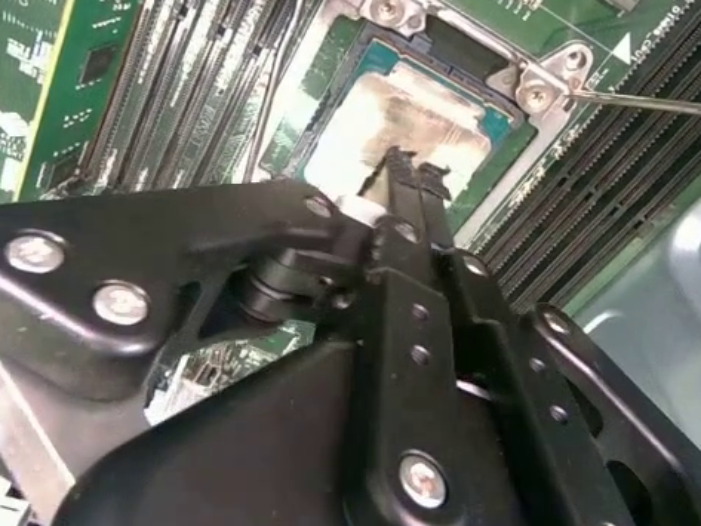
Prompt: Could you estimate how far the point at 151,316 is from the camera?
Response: ~71 millimeters

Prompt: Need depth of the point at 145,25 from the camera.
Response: ~148 millimeters

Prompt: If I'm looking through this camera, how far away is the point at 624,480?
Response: ~100 millimeters

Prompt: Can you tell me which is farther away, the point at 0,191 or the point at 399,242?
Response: the point at 0,191

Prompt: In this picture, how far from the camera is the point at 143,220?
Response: ~85 millimeters

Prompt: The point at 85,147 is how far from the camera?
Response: ~164 millimeters

